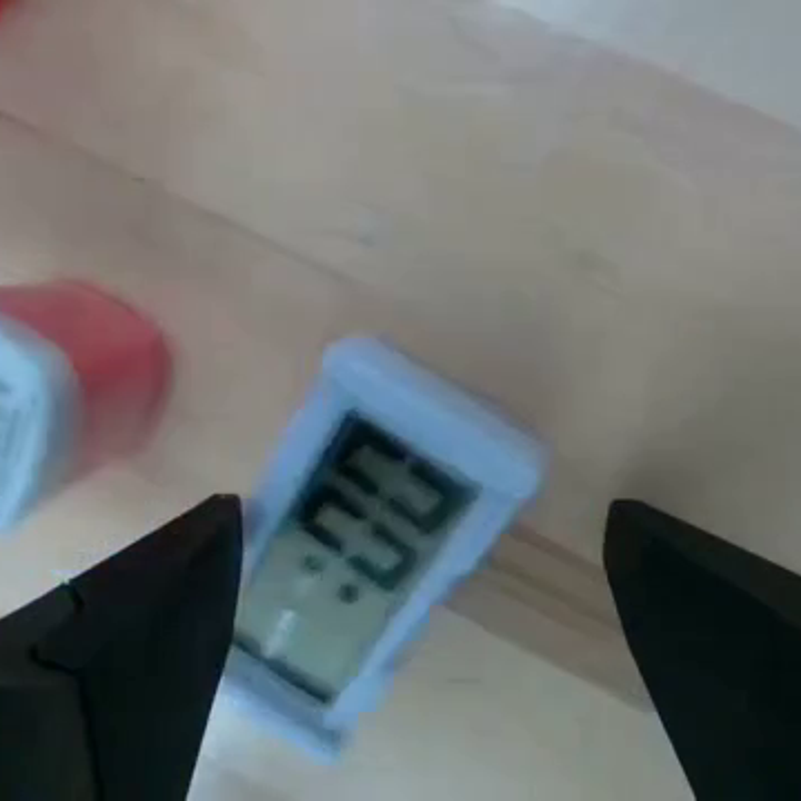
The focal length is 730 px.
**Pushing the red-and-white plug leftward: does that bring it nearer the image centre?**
no

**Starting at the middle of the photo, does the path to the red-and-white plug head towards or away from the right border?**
away from

